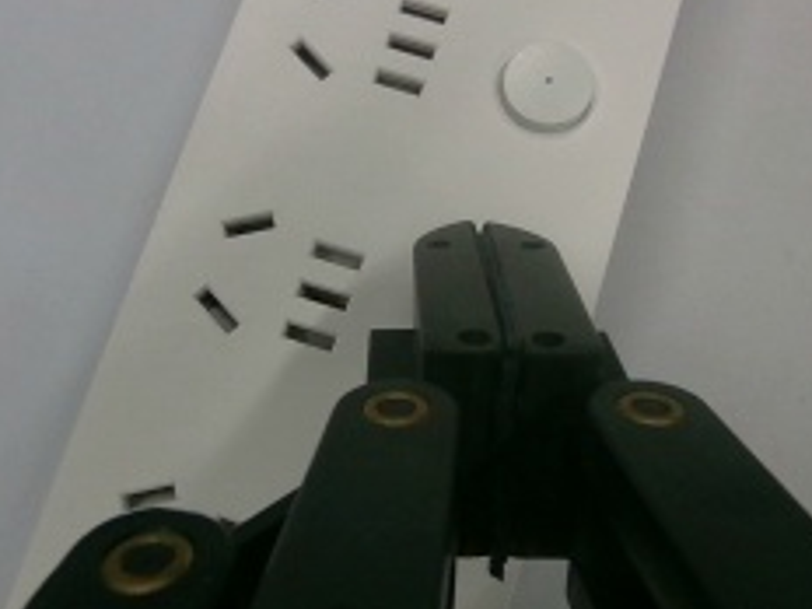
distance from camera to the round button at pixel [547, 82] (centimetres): 12
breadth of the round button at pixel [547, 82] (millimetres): 15
